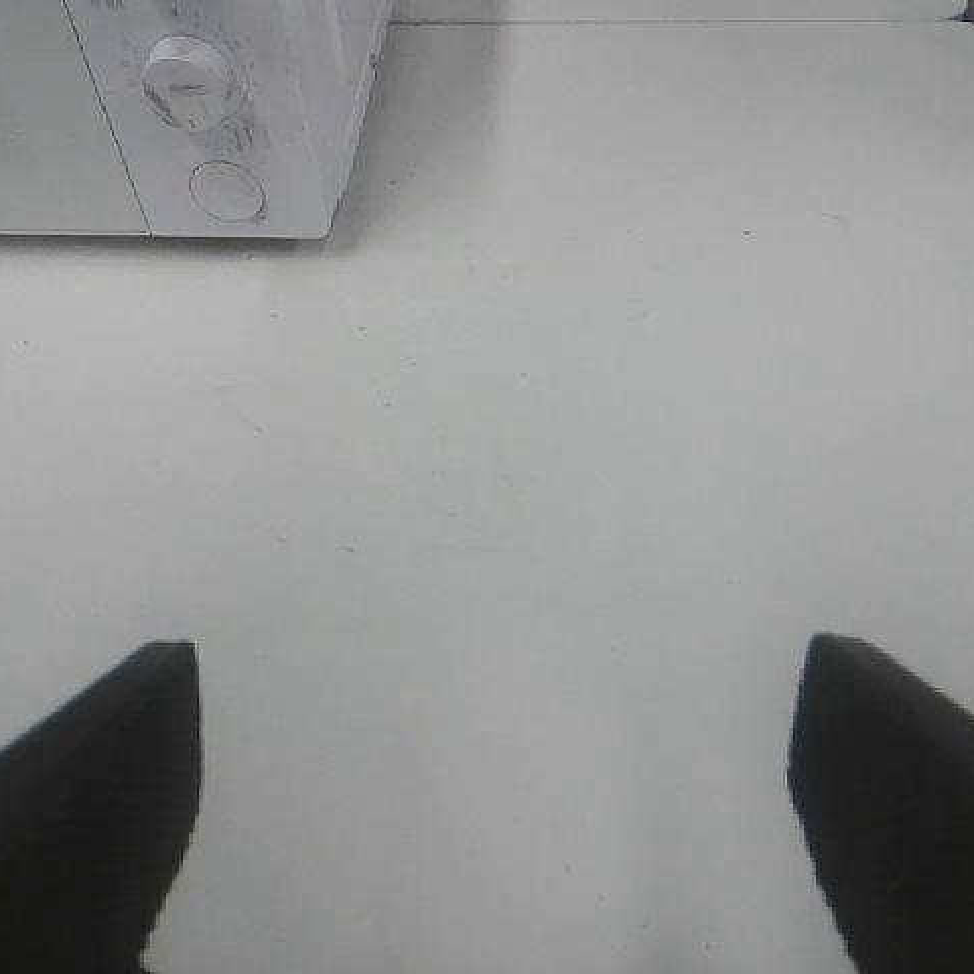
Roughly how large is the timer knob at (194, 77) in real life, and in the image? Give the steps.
Physical size ≈ 3.8 cm
Edge pixels: (159, 113), (220, 52)
Size in pixels = √((220 - 159)² + (113 - 52)²) = 86 px
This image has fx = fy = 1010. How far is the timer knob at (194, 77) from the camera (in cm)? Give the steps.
Depth = focal length · physical size / size in pixels = 1010 · 3.8 / 86 = 44.6 cm
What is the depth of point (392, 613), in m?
0.40
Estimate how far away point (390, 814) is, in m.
0.35
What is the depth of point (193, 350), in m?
0.50
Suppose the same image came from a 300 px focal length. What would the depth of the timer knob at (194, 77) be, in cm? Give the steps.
Depth = focal length · physical size / size in pixels = 300 · 3.8 / 86 = 13.3 cm
